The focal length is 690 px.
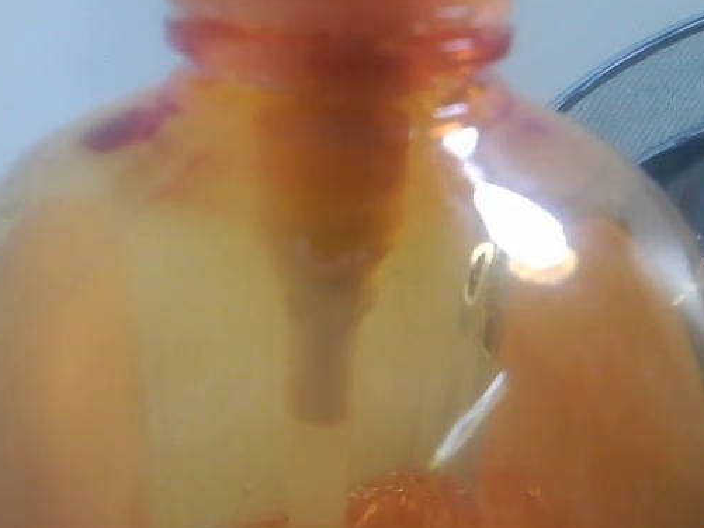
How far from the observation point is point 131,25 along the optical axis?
0.381 metres

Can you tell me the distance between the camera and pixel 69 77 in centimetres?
37.4

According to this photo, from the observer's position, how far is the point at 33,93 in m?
0.368

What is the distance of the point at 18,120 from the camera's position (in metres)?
0.369

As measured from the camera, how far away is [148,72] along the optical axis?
392 mm

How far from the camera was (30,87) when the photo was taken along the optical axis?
366 mm

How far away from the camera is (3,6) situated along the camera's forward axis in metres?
0.348
